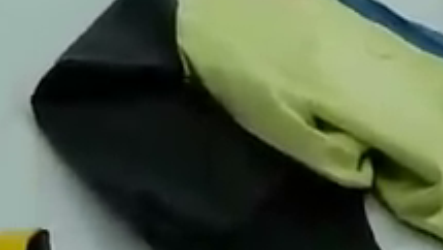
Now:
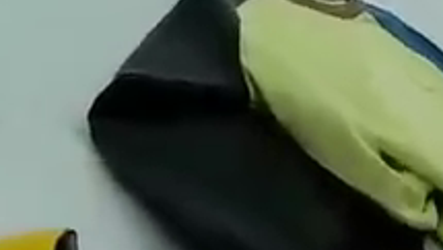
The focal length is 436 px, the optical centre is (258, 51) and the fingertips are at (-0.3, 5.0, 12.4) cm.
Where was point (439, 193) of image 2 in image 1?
[377, 153]
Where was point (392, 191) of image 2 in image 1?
[317, 151]
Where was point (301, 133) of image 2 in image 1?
[231, 103]
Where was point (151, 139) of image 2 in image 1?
[90, 119]
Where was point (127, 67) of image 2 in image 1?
[68, 54]
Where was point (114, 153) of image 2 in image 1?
[55, 134]
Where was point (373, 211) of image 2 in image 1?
[302, 172]
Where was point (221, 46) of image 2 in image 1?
[159, 29]
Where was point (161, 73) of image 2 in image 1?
[101, 57]
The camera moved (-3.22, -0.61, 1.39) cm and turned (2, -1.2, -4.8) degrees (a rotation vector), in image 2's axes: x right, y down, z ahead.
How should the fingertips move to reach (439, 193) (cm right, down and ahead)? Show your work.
Match in image 1: (377, 153)
Lens distortion: too large to triangulate
Estimated depth ≈ 21.0 cm
Right of the camera ≈ 9.7 cm
Down from the camera ≈ 7.6 cm
Offset = (right, down, depth) - fingertips = (9.7, 7.6, 21.0) - (-0.3, 5.0, 12.4) = (10.0, 2.6, 8.6) cm
Between the fingers? no
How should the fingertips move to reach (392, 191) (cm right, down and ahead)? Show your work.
Match in image 1: (317, 151)
Lens distortion: too large to triangulate
Estimated depth ≈ 18.5 cm
Right of the camera ≈ 6.1 cm
Down from the camera ≈ 6.3 cm
Offset = (right, down, depth) - fingertips = (6.1, 6.3, 18.5) - (-0.3, 5.0, 12.4) = (6.4, 1.3, 6.1) cm
Between the fingers? no
